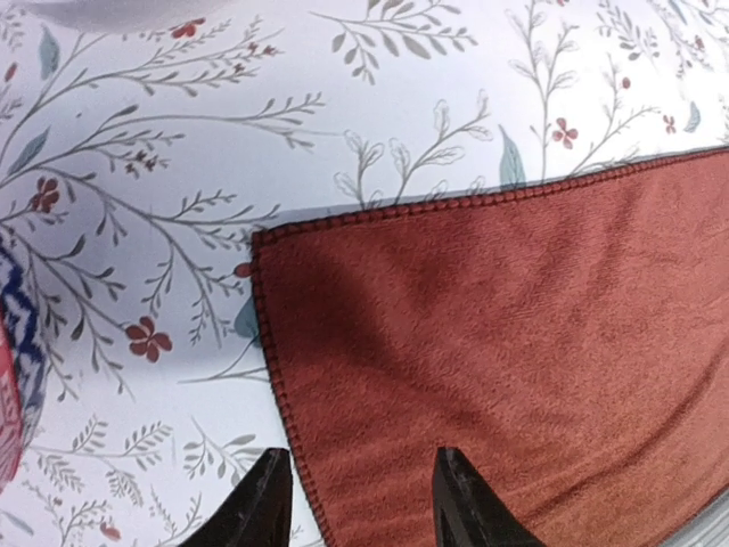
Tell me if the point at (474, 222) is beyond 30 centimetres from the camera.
No.
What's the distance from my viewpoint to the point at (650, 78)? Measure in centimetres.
15.3
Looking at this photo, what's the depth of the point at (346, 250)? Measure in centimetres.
14.0
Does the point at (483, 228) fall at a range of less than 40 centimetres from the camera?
Yes.
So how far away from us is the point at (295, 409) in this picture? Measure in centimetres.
14.4
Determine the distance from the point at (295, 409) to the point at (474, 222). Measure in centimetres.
10.1
